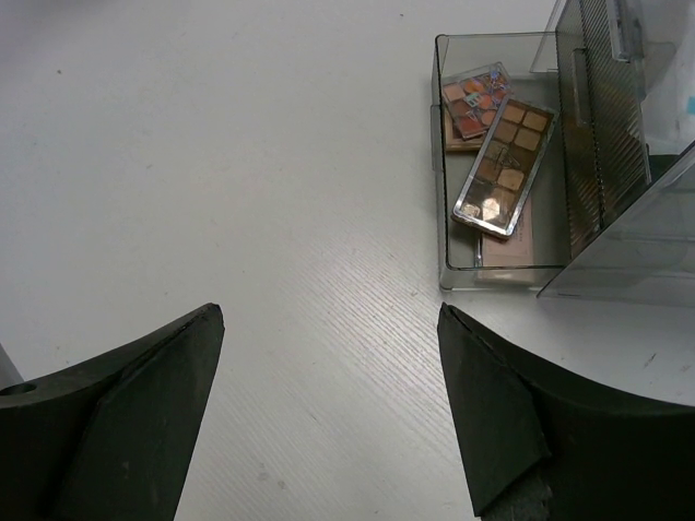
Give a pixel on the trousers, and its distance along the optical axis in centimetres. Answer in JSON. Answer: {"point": null, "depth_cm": null}
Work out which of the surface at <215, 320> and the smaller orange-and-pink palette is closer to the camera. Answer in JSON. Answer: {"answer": "surface at <215, 320>"}
